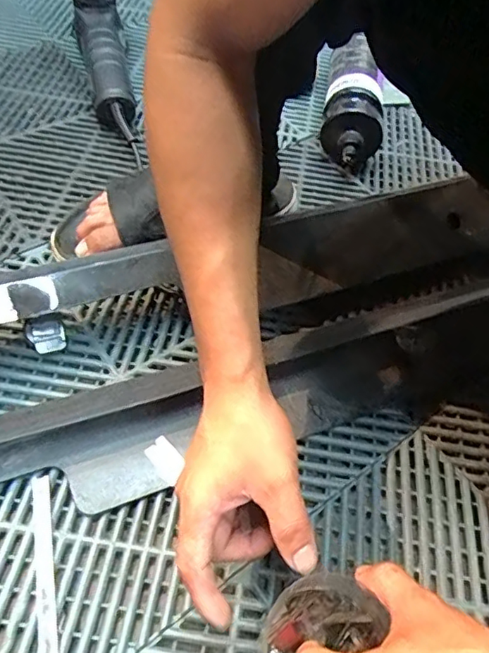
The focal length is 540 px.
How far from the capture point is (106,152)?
692mm

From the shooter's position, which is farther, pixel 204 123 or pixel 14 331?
pixel 14 331

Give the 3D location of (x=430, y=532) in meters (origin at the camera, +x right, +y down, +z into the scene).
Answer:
(0.154, 0.168, 0.446)

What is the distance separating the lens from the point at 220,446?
0.346 meters

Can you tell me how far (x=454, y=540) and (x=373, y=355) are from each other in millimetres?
174

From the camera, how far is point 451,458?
482 millimetres

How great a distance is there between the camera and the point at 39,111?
2.401 feet

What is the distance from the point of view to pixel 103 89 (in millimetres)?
680

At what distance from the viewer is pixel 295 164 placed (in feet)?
2.334

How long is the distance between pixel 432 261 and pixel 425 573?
0.323 meters

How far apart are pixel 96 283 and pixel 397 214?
331mm

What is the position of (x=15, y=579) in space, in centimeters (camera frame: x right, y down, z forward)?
(-16.8, 18.5, 41.2)

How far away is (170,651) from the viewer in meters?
0.390

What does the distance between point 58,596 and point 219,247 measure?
0.915 ft

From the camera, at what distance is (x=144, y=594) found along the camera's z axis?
41.8 cm

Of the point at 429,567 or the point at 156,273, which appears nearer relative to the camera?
the point at 429,567

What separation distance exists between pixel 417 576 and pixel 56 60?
0.810 m

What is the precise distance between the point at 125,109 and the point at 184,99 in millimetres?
395

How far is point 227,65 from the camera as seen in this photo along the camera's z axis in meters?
0.316

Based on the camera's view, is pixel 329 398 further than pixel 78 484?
Yes

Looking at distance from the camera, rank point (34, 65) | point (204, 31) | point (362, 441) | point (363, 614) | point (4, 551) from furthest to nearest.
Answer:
point (34, 65) → point (362, 441) → point (4, 551) → point (363, 614) → point (204, 31)

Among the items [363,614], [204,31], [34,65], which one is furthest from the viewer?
[34,65]

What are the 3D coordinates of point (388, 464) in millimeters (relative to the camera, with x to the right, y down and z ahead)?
(127, 121, 474)
